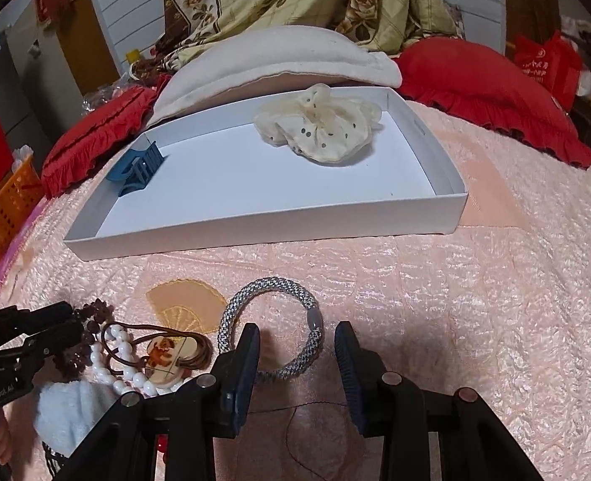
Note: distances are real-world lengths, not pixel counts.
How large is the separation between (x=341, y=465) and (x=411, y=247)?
0.128m

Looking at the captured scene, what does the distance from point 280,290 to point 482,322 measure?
0.385ft

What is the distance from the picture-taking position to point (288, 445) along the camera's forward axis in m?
0.090

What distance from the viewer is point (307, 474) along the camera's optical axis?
3.10 inches

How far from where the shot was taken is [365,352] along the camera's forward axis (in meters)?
0.089

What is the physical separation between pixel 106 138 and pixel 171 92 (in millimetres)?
131

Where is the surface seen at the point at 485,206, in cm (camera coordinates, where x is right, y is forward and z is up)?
(14.7, 16.1, 3.1)

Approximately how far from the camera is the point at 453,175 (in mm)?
147

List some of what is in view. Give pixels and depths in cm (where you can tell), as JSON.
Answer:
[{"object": "grey woven bangle", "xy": [273, 329]}, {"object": "cream scrunchie", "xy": [320, 132], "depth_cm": 21.0}, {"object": "white tray", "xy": [248, 232], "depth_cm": 16.1}]

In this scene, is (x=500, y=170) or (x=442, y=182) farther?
(x=500, y=170)

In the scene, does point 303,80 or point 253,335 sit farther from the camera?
point 303,80

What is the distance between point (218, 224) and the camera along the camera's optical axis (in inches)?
6.13

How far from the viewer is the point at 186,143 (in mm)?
308

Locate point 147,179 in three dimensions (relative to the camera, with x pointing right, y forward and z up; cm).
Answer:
(-17.0, 25.9, 7.4)

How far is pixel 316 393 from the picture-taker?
0.105 metres

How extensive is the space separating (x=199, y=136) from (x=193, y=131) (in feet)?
0.038

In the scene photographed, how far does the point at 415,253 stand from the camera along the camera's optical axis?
0.481ft

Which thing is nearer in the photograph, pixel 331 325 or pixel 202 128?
pixel 331 325
